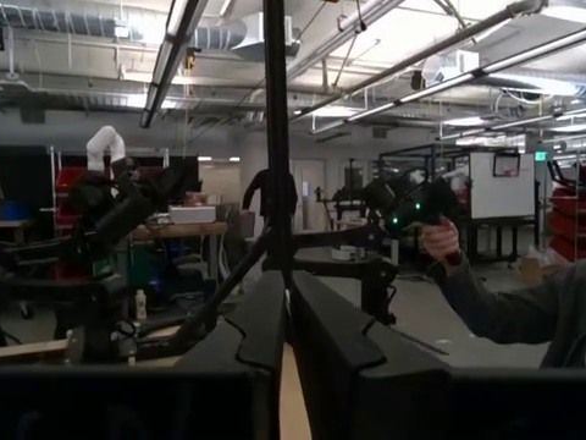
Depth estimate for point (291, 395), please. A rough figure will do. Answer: 60cm
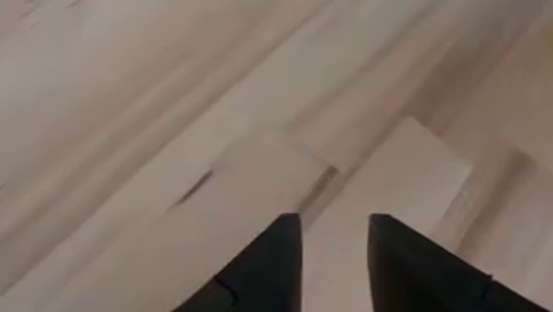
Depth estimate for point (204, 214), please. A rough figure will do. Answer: 22cm
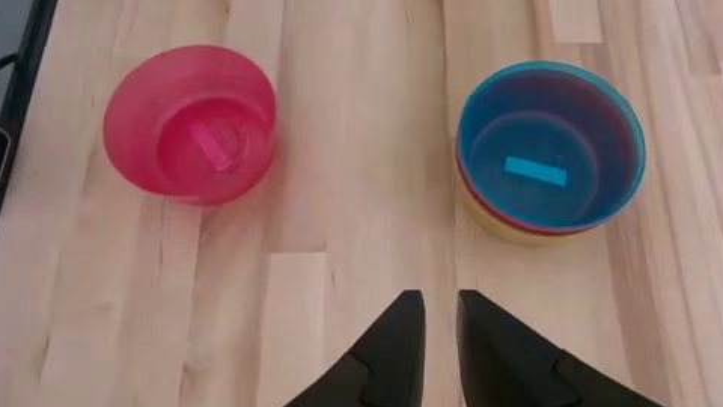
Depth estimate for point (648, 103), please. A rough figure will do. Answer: 38cm
